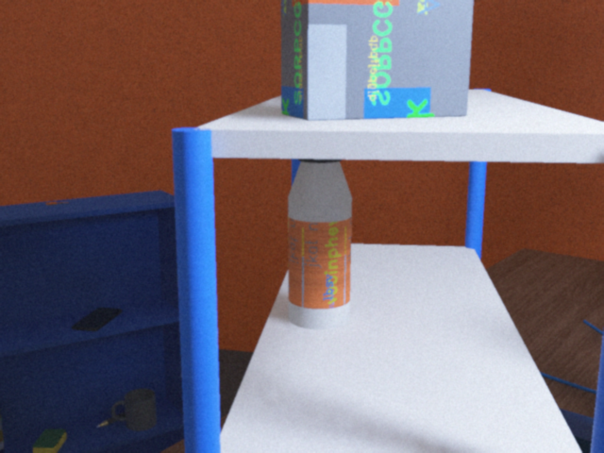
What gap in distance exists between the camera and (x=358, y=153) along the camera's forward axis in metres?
0.276

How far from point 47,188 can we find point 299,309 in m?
3.012

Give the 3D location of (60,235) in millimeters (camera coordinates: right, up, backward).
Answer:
(-624, -23, -1824)

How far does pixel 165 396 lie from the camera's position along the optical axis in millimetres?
2079

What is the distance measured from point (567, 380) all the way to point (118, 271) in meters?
1.394

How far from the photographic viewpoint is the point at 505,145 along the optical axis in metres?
0.270

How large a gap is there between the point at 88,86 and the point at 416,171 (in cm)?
147.4

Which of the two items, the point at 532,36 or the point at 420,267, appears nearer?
the point at 420,267

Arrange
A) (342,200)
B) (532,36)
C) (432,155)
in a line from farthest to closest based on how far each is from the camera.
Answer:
1. (532,36)
2. (342,200)
3. (432,155)

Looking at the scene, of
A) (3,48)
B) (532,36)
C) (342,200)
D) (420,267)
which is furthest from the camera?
(3,48)

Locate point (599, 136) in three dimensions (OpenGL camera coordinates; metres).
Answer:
(0.112, 0.034, -0.266)

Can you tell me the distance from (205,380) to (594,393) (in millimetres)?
583

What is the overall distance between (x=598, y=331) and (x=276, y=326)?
0.589 meters

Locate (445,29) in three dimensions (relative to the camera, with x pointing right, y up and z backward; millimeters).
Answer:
(67, 92, -331)

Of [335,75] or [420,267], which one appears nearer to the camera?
[335,75]

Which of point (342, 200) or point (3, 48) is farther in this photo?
point (3, 48)

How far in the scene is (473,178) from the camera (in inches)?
26.78

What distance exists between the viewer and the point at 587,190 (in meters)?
2.717

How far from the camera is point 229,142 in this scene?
280 mm

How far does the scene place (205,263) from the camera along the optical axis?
28.7 centimetres

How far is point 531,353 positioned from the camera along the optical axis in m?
0.855

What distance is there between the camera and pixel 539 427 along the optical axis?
1.173 ft

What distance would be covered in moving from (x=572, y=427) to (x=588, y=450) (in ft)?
0.081
